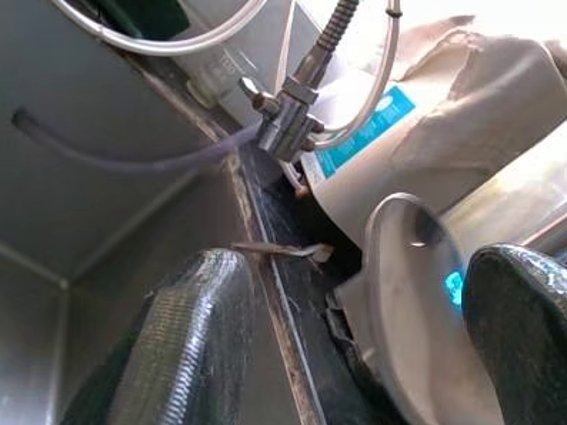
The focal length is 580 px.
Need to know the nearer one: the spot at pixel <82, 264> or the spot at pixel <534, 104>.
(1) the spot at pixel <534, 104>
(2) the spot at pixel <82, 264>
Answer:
1
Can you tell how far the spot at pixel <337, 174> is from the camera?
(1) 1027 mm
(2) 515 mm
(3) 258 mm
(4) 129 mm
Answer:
2
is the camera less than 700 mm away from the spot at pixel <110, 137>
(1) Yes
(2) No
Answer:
1
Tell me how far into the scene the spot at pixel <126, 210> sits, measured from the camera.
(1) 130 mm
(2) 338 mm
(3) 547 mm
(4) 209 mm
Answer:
3
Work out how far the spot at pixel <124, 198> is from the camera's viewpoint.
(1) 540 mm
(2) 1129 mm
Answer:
1
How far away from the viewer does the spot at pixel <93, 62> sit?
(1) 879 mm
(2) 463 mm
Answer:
2
